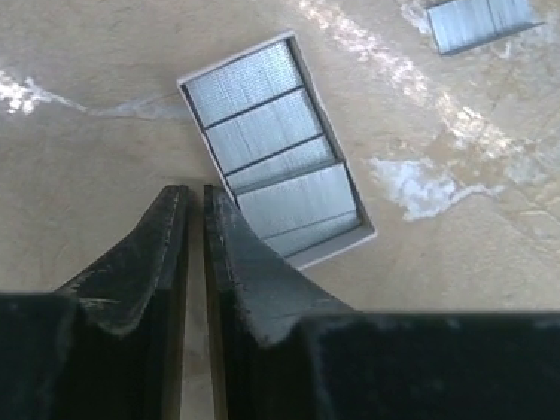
Operator: how wide would u say the small grey tray at pixel (256, 109) is
Robot: 30mm
Operator: i need the depth for the small grey tray at pixel (256, 109)
Robot: 148mm
Operator: The small grey tray at pixel (256, 109) — how long is it?
Robot: 57mm
